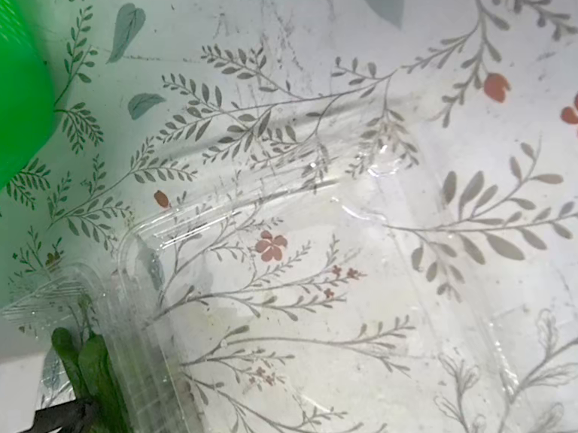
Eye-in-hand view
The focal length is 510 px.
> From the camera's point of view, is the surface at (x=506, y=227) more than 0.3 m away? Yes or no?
no
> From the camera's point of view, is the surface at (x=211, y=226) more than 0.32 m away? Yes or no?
no
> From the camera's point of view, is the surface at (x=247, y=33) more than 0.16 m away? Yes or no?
yes
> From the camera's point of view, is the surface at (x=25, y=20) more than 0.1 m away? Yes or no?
yes
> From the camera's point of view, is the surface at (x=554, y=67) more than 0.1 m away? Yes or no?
yes
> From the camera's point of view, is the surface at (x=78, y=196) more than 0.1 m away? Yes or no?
yes
